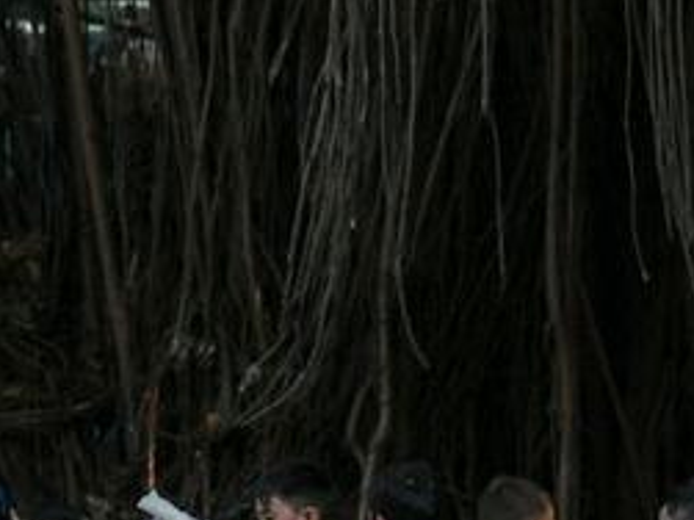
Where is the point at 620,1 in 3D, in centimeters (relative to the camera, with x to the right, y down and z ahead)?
(82, -77, 2424)

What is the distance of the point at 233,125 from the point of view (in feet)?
76.5

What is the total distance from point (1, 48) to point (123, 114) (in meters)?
0.41

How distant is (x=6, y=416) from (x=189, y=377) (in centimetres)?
68

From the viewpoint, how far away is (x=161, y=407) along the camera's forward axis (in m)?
24.1

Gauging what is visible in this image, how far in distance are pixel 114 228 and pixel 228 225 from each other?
619 mm

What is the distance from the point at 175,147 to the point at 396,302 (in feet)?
2.72

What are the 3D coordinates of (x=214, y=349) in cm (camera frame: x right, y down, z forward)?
(-39, 26, 2384)

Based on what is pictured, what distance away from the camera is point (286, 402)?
23.4 metres

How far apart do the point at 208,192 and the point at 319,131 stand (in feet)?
3.24

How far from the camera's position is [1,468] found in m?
24.8

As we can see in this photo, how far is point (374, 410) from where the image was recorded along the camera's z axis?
23.8m

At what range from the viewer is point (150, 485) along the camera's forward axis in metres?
24.1

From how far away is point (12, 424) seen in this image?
24366 mm

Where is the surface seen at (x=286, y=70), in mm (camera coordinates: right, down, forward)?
(-177, -551, 23621)

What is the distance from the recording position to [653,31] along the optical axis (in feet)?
71.9

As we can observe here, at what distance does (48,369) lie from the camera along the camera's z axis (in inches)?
961

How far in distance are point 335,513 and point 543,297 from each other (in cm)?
110
